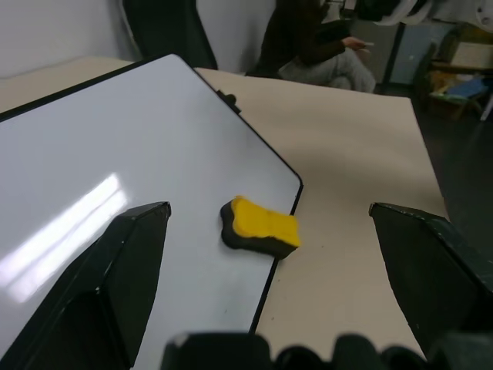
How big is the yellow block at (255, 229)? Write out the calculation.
Real size: about 6.9 cm
Edge pixels: (220, 216), (299, 246)
Apparent size = sqrt((299 - 220)^2 + (246 - 216)^2) = 85 px
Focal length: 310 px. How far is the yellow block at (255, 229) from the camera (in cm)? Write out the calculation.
Depth = focal length * real size / apparent size = 310 * 6.9 / 85 = 25.2 cm
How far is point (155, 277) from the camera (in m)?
0.09
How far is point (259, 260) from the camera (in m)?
0.23
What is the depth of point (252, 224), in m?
0.23
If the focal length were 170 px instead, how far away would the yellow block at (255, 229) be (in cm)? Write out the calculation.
Depth = focal length * real size / apparent size = 170 * 6.9 / 85 = 13.8 cm
